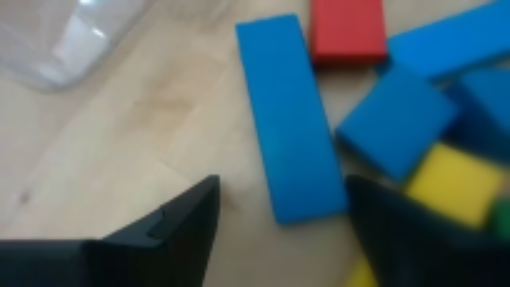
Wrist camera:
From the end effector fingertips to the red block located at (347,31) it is seven centimetres.
